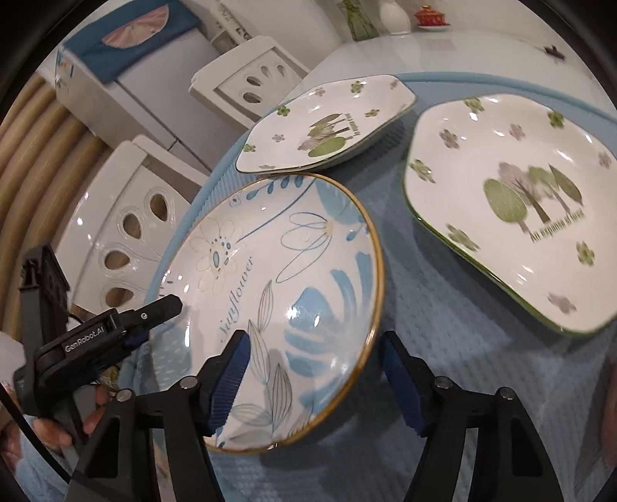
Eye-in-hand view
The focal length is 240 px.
The surface at (241,86) is how far from the camera?
0.400m.
How far into the scene is the surface at (415,261), counting from the camera?
0.126m.
How far away from the viewer does the surface at (141,376) sit?
0.198m.
Camera-to-surface at (462,408) range?
0.056m.
How far away from the viewer does the surface at (300,98) sit?
0.245m.
please estimate depth for the surface at (191,177)
0.376m.
Could you estimate how far the surface at (293,183) is from the camera?
0.170m.
Determine the distance from the surface at (293,183) to the surface at (241,86).
0.450m.
